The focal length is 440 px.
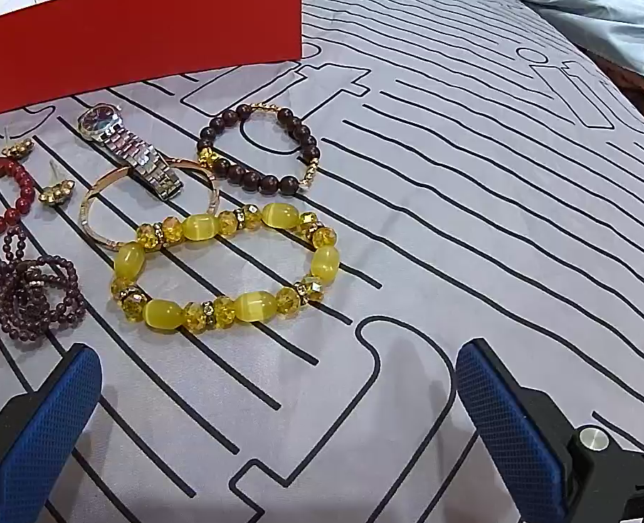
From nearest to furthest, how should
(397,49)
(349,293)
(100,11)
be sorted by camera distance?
(349,293), (100,11), (397,49)

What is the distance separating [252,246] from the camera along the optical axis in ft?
0.547

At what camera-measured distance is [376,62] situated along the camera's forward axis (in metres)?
0.257

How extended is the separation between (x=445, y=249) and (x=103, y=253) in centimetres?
13.5

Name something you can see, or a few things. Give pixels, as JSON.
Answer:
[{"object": "yellow cat-eye bracelet", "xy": [223, 270]}]

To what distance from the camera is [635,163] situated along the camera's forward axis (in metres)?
0.209

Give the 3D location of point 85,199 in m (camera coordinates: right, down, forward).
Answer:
(-0.105, -0.026, 0.175)

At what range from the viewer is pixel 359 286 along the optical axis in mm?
157

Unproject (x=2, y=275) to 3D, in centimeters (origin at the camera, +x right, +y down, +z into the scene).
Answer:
(-12.2, 0.8, 13.7)

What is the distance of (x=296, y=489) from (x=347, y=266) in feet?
0.267

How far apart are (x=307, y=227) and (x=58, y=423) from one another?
0.112 meters

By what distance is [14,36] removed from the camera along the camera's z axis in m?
0.184

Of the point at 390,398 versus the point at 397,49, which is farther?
the point at 397,49

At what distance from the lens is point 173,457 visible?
11.5 cm

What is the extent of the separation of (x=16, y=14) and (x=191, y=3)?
105mm

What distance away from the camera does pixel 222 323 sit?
0.465ft

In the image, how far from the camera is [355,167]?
0.195 metres
